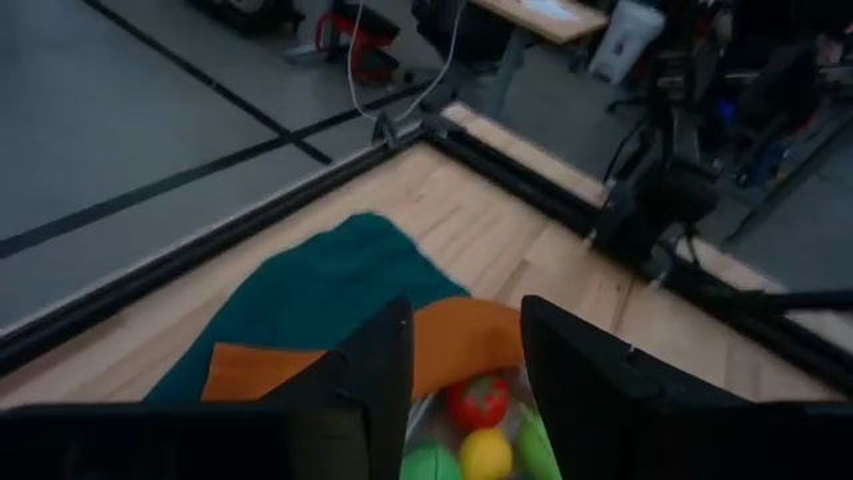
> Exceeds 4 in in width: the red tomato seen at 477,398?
No.
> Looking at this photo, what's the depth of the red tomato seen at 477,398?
Maybe 0.356 m.
